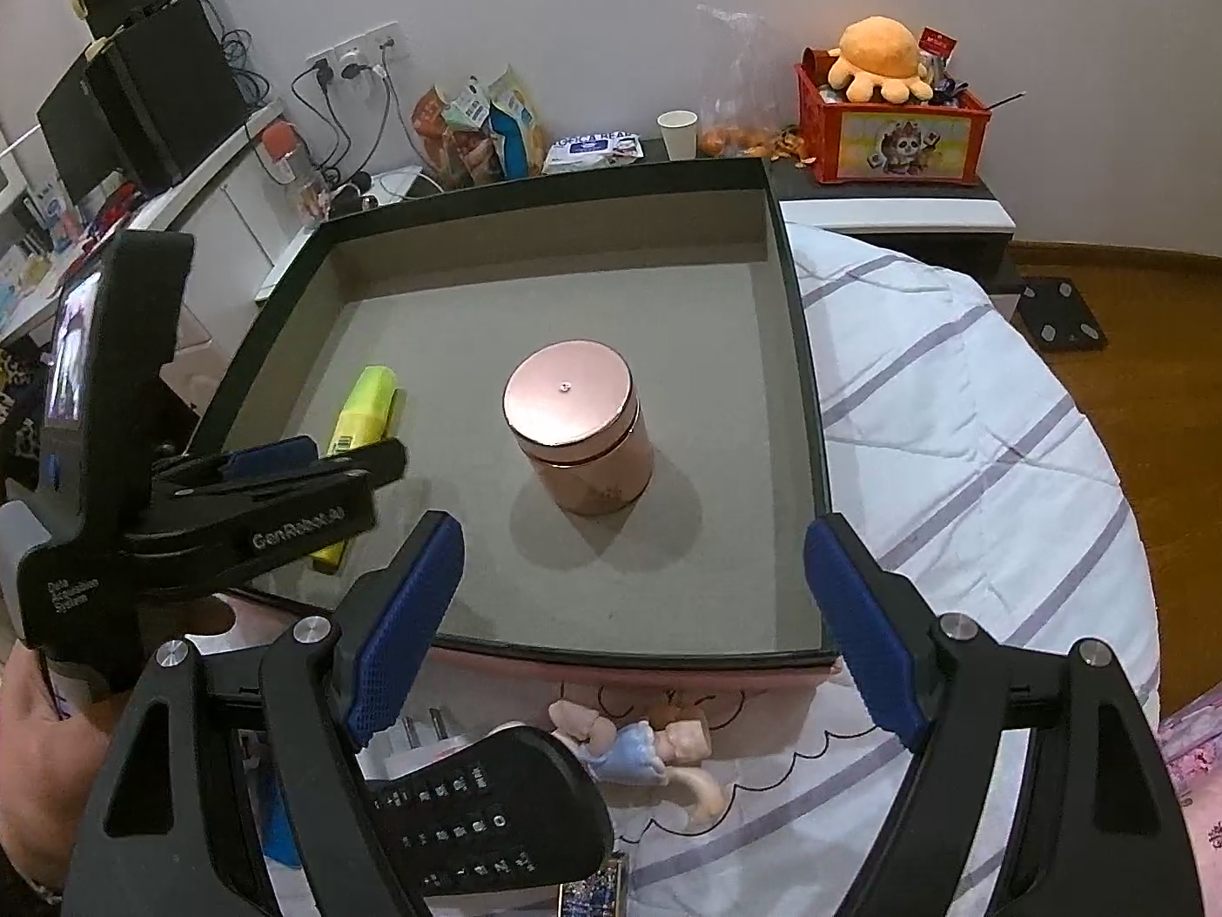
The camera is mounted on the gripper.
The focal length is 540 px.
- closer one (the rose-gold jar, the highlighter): The rose-gold jar
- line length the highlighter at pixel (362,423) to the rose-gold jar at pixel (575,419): 13 centimetres
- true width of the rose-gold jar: 4 centimetres
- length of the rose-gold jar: 7 centimetres
